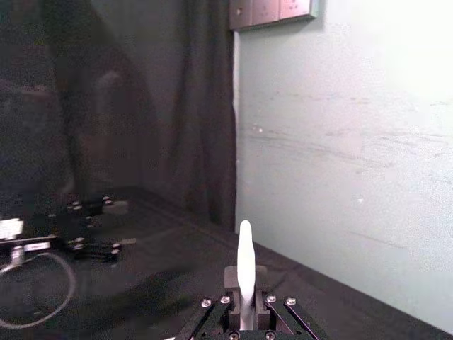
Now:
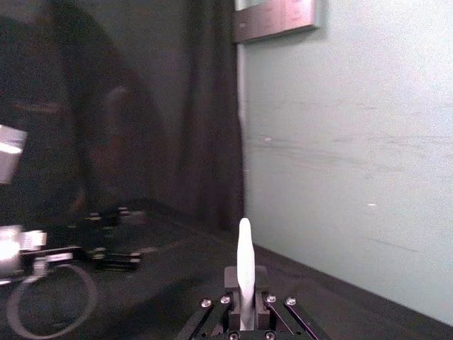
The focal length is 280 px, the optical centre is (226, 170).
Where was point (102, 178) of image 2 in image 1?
[91, 165]
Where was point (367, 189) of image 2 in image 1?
[357, 185]
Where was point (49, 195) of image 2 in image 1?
[36, 181]
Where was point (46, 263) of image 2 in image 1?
[22, 252]
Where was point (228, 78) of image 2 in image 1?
[222, 67]
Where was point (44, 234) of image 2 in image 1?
[22, 223]
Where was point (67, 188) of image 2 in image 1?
[55, 174]
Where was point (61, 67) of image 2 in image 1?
[49, 49]
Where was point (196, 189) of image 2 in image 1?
[187, 179]
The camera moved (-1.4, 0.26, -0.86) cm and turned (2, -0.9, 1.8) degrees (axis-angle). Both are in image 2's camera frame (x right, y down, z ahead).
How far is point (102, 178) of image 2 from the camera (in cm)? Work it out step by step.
In image 1: (91, 165)
Lens distortion: small
With the camera's turn undone = (91, 165) rotated by (-2, 0.9, -1.8) degrees = (96, 179)
Shift in x = 96 - 102 = -6 px, too small to triangulate
Depth ~ 82.6 cm
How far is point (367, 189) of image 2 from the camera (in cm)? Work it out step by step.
In image 1: (357, 185)
Lens distortion: small
With the camera's turn undone = (357, 185) rotated by (-2, 0.9, -1.8) degrees = (363, 191)
Shift in x = 363 - 367 = -4 px, too small to triangulate
Depth ~ 71.3 cm
